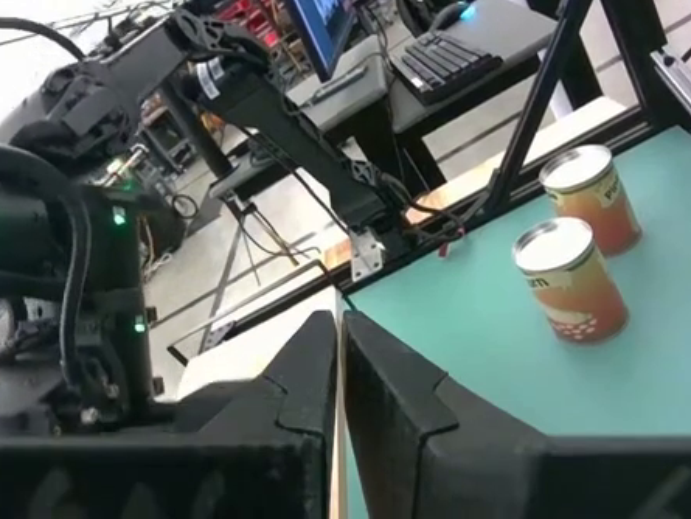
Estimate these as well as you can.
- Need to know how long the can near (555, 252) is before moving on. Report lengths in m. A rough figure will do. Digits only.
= 0.12
